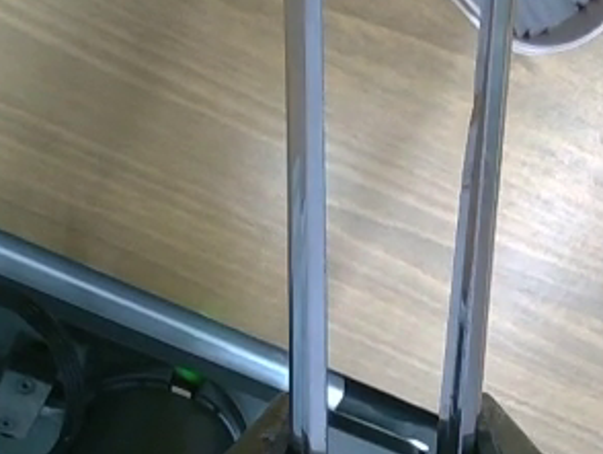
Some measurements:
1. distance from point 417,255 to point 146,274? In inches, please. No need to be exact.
4 in.
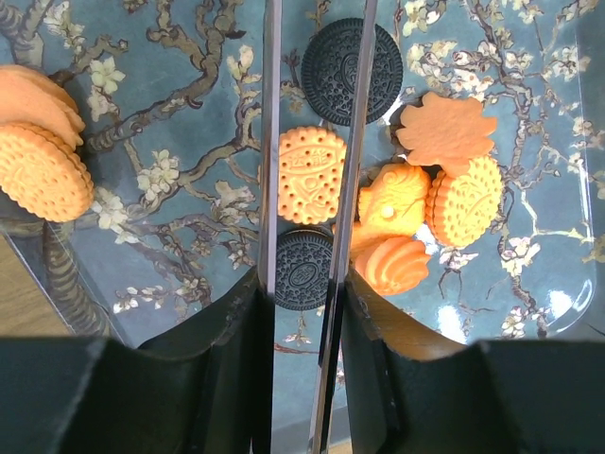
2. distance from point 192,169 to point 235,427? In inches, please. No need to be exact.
5 in.
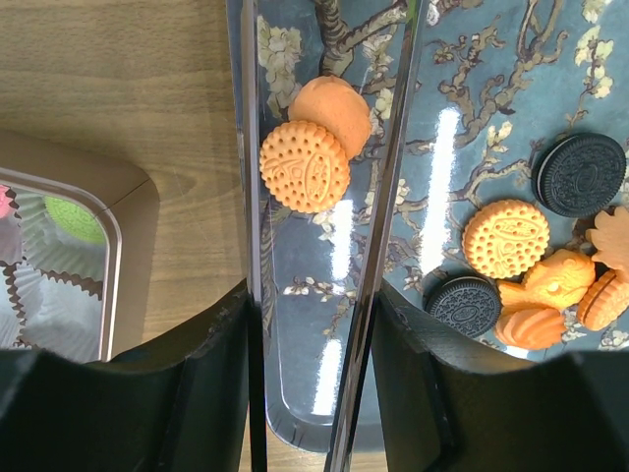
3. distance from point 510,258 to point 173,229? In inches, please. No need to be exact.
8 in.
